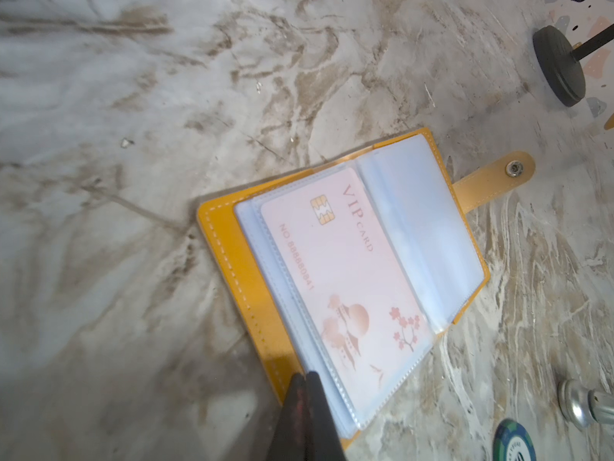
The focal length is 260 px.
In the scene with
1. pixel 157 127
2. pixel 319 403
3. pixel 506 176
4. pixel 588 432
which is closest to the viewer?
pixel 319 403

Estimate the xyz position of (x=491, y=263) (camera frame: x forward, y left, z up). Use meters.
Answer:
(0.189, -0.133, -0.023)

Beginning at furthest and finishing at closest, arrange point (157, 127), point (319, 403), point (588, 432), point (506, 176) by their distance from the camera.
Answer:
point (588, 432), point (506, 176), point (157, 127), point (319, 403)

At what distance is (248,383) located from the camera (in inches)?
3.58

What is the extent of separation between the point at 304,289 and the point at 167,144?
0.073 meters

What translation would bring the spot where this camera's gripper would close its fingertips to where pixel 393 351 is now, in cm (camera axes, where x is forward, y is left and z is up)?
(2.2, -4.0, 0.5)

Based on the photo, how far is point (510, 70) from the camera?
0.308 m

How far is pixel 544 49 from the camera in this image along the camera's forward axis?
37.1cm

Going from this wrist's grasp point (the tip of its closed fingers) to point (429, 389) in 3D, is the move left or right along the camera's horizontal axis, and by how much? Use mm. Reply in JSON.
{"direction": "right", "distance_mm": 65}

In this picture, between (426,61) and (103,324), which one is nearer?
(103,324)

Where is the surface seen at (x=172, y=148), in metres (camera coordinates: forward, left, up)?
(0.100, 0.051, 0.029)

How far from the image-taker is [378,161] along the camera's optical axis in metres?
0.138

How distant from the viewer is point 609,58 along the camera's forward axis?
0.491 meters

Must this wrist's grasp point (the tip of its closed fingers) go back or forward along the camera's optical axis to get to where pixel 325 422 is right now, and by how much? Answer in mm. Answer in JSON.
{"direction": "back", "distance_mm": 23}

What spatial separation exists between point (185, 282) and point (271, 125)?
0.252 ft

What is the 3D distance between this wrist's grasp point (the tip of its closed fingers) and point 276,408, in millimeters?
11

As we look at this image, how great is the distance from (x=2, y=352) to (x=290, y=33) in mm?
169

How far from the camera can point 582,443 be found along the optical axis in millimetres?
191

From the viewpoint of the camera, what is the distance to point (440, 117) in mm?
204

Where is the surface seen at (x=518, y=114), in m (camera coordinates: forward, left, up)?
(0.286, -0.226, 0.115)

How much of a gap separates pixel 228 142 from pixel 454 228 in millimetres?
140

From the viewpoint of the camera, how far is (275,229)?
0.331 ft

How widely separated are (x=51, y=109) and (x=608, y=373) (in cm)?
42.9

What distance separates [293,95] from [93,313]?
121 mm

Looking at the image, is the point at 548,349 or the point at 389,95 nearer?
the point at 389,95

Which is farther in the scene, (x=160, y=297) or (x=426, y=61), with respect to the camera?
(x=426, y=61)

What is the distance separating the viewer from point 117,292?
80 mm
